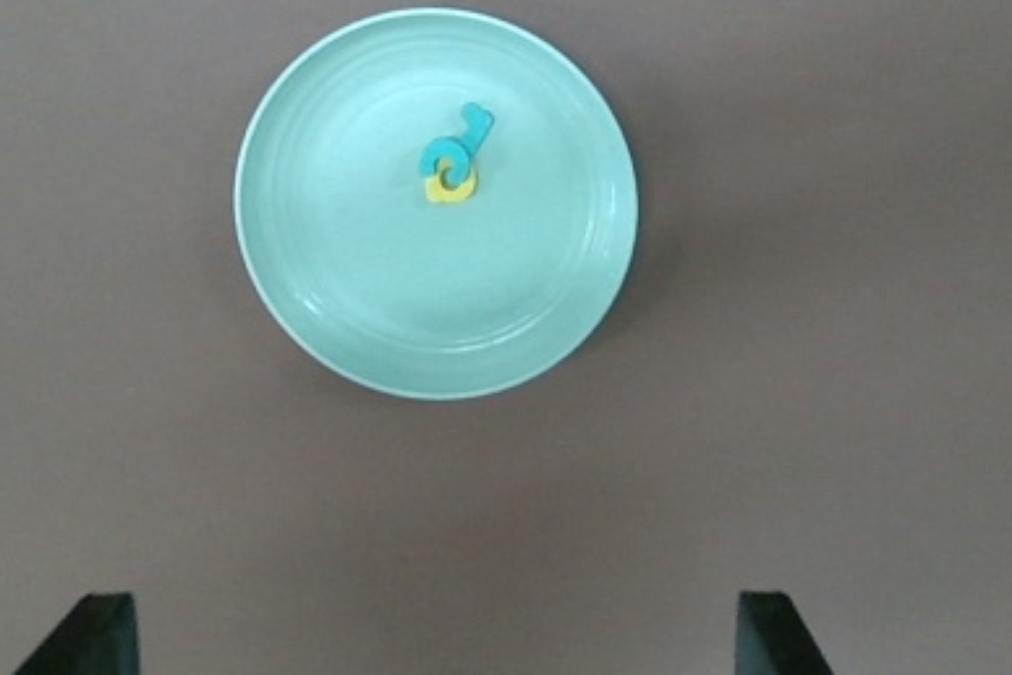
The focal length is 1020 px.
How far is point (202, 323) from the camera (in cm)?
53.8
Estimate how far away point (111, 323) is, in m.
0.538
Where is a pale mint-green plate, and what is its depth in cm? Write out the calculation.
Position in the image: (453, 299)
Edge pixels: (294, 63), (577, 346)
Span in the image = sqrt((577 - 294)^2 + (346 - 63)^2) = 400 px
Real span ≈ 19.7 cm
Distance = focal length * real span / span in the image = 1020 * 19.7 / 400 = 50.2 cm
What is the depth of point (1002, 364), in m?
0.545
